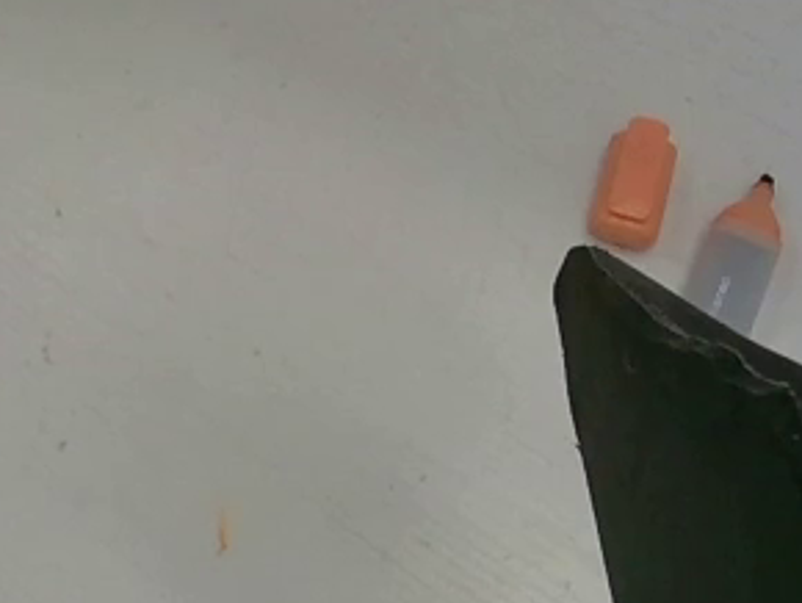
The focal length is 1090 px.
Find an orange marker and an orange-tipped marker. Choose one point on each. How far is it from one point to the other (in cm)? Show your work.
Orange marker: pixel (631, 192), depth ≈ 37.1 cm
Orange-tipped marker: pixel (742, 244), depth ≈ 36.1 cm
Difference across the image ≈ 3.8 cm
Depth difference = 37.1 - 36.1 = 1.0 cm
Distance = sqrt(difference across the image^2 + depth difference^2) = sqrt(3.8^2 + 1.0^2) = 3.9 cm
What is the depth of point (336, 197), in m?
0.40
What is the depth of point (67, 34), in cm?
45.5
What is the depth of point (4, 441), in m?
0.37
